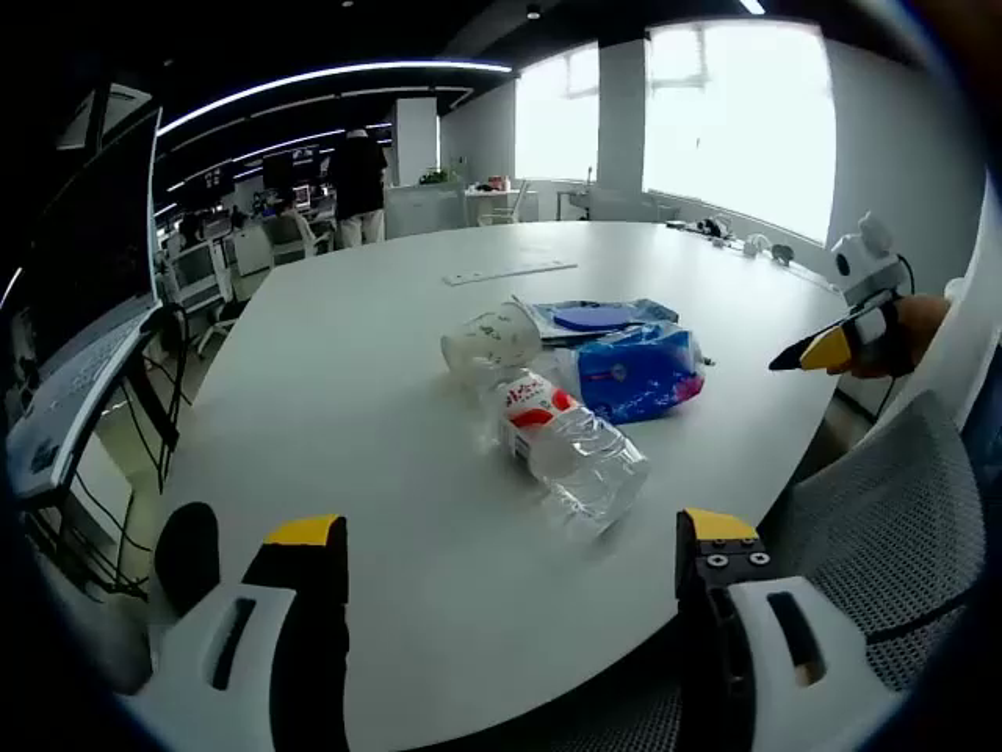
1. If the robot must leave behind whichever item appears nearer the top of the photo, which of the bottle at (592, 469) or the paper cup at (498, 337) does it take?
The bottle
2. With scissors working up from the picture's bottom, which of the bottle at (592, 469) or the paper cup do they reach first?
The bottle
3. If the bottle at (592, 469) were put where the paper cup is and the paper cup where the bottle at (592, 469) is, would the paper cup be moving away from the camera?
No
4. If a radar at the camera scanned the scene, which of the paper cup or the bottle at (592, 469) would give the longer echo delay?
The paper cup
